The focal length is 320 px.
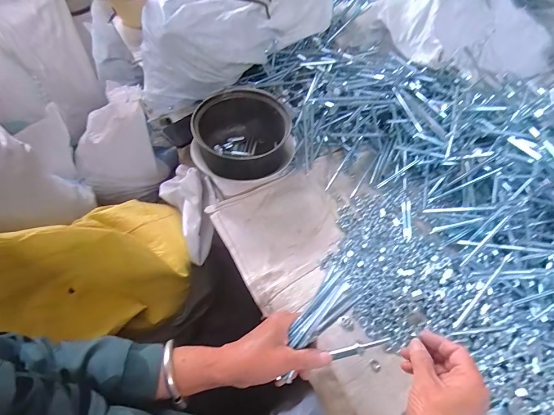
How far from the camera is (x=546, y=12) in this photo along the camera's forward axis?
841mm

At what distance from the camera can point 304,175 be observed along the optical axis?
0.624 meters

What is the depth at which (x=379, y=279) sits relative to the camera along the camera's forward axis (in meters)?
0.484

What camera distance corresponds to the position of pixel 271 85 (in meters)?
0.736

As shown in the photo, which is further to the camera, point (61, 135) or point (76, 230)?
point (61, 135)

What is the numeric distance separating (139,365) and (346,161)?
0.495m

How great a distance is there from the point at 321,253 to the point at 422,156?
0.975ft

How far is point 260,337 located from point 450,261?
1.060 ft

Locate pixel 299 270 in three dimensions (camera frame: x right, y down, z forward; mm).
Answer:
(35, 99, 500)

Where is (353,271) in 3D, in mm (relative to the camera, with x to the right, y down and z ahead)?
(119, 100, 495)

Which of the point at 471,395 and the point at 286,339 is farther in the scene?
the point at 286,339

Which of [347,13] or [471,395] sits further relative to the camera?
[347,13]

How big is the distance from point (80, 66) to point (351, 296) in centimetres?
100.9

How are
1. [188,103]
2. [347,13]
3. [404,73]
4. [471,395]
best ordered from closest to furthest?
1. [471,395]
2. [404,73]
3. [188,103]
4. [347,13]

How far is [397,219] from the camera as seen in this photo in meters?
0.574

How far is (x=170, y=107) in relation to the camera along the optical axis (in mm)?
745

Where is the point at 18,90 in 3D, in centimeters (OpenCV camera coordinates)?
(-70.3, -31.8, 86.2)

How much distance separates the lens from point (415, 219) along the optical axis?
0.578 m

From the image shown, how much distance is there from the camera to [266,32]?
2.278 ft

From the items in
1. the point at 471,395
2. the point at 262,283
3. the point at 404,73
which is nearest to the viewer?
the point at 471,395

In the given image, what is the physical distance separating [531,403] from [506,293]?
14.7cm

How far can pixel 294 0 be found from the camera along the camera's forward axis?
2.297ft

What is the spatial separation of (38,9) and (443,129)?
3.266 feet
